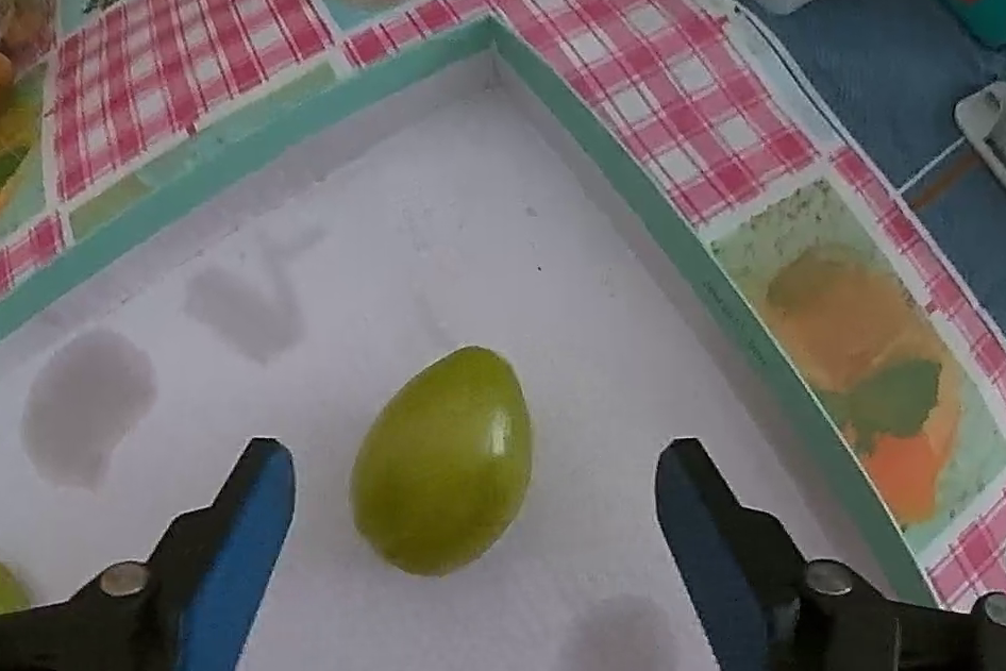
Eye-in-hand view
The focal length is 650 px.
[INFO] grip width for the green fruit at x=440, y=479 (cm): 4.8
